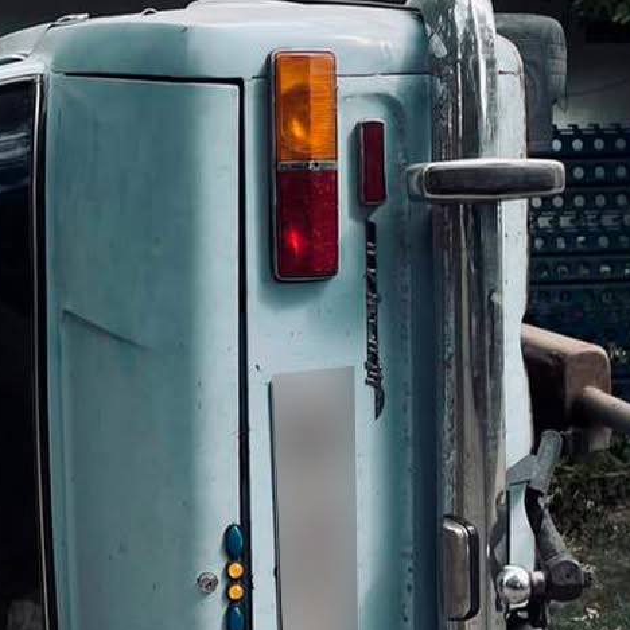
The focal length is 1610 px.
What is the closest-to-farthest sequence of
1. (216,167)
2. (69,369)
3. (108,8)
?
(216,167) → (69,369) → (108,8)

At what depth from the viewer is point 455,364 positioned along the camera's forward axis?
8.49 feet

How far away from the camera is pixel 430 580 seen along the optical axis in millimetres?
2623

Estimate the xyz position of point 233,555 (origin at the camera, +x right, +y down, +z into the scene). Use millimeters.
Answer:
(-128, 379, 2525)

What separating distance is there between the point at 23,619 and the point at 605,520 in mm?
4848

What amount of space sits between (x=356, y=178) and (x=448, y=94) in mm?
194

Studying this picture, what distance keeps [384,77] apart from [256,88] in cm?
21

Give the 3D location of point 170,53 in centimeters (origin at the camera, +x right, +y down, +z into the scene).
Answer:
(-23, -41, 259)

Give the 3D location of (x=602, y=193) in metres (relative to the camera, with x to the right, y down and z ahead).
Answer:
(1.61, -0.68, 9.33)

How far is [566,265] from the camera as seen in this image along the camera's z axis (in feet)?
30.3

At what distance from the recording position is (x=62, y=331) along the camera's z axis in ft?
9.86

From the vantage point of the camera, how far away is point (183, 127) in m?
2.55

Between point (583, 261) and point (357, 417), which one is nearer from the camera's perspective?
point (357, 417)

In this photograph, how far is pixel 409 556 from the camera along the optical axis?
263 cm

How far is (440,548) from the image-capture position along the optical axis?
2.58 metres

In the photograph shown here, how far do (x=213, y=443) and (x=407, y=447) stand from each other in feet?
1.09

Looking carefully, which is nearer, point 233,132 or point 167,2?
point 233,132

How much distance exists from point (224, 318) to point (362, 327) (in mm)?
231

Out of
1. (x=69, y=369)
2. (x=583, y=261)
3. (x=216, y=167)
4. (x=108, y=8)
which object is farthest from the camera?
(x=108, y=8)

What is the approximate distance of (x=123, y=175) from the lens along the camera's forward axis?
2712 millimetres

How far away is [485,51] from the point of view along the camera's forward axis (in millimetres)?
2622

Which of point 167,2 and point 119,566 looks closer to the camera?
point 119,566

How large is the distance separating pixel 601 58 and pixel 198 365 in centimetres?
1111
